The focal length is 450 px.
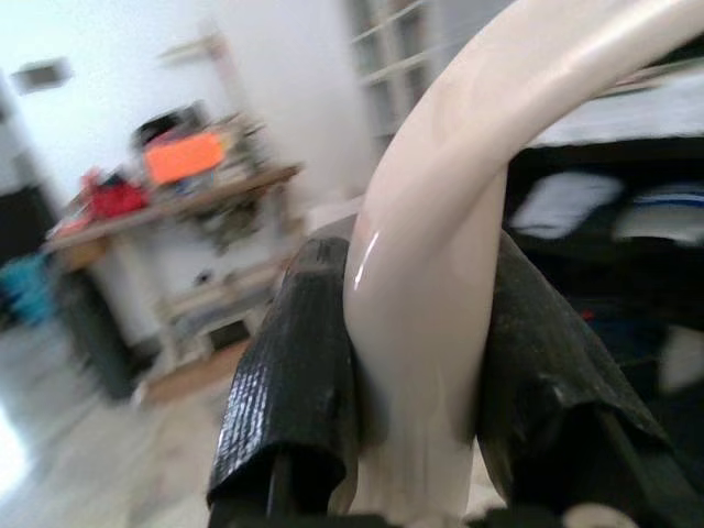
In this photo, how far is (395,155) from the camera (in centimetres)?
6.1

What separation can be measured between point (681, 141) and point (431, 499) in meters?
1.084

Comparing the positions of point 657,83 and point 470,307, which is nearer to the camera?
point 470,307

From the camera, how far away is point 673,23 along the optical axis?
62 mm

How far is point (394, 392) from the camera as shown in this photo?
63 mm

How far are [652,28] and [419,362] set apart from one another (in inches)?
2.19

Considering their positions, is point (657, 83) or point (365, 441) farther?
point (657, 83)

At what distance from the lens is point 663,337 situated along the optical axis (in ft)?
2.887

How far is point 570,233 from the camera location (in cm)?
102.7

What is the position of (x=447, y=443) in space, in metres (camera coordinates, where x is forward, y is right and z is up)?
(0.068, 0.015, -0.029)

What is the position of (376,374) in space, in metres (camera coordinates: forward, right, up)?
(0.063, 0.003, -0.017)

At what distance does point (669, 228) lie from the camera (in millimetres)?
886

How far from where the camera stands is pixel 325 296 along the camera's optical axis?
0.214ft

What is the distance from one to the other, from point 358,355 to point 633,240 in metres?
1.029

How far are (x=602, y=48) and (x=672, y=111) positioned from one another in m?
1.068

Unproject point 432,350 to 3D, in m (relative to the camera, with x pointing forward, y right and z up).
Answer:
(0.060, 0.011, -0.013)

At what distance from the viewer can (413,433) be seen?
0.067 m

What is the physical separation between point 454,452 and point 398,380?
0.062ft

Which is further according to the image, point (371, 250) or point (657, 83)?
point (657, 83)

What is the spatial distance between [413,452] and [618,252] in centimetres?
103.5

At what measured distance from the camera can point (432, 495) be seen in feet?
0.240
